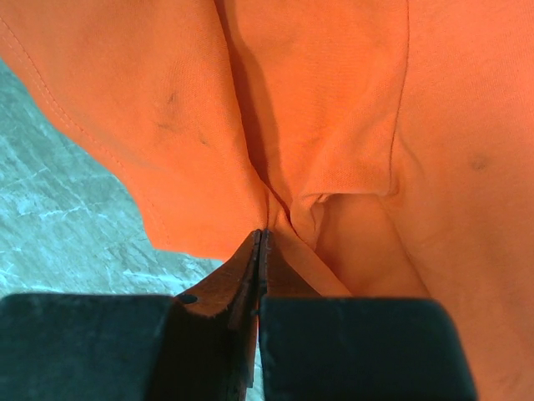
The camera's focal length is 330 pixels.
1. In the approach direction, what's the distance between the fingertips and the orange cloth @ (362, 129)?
Looks like 0.021 meters.
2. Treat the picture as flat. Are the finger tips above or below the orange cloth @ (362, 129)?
In the picture, the finger tips are below the orange cloth @ (362, 129).
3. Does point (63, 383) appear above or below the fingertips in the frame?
Point (63, 383) appears below the fingertips in the frame.
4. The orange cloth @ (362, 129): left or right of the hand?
Easy: right.
